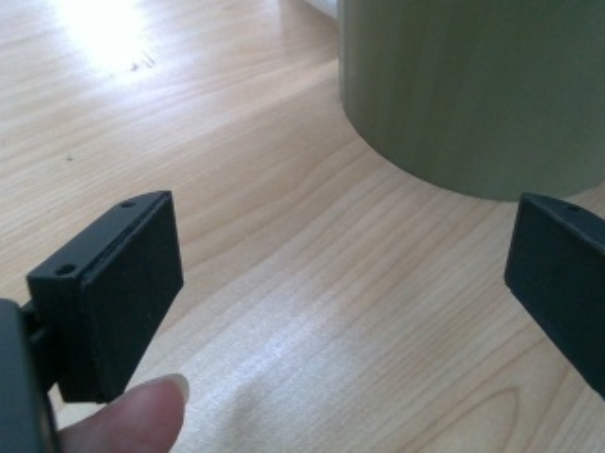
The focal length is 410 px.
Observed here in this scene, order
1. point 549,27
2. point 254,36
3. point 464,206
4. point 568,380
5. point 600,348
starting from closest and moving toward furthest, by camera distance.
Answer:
point 600,348 < point 549,27 < point 568,380 < point 464,206 < point 254,36

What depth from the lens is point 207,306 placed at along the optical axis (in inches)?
6.30

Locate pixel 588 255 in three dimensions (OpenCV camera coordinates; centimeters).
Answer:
(5.4, 0.6, 7.4)

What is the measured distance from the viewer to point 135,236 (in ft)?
0.272

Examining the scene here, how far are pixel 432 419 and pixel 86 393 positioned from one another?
10.8cm

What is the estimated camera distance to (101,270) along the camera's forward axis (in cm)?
7.1

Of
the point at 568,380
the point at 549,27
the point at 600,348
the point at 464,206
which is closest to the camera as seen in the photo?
the point at 600,348

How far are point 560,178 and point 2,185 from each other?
256 millimetres

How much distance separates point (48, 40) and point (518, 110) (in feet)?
0.936

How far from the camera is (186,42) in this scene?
26.9cm

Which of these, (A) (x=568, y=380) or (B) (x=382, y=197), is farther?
(B) (x=382, y=197)

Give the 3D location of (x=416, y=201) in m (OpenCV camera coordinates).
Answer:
(0.054, -0.012, 0.190)

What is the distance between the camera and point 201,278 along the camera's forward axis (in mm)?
167

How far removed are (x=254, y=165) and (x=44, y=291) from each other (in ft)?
0.470

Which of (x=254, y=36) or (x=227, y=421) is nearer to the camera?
(x=227, y=421)

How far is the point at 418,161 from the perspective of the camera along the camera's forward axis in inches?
7.46

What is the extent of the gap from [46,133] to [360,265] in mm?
178

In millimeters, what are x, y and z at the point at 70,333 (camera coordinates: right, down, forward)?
(-38, 18, 69)

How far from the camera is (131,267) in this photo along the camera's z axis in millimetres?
81

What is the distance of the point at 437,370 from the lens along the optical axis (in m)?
0.144

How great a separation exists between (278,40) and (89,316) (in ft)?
0.803

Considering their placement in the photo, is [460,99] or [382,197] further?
[382,197]

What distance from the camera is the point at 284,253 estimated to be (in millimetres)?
174
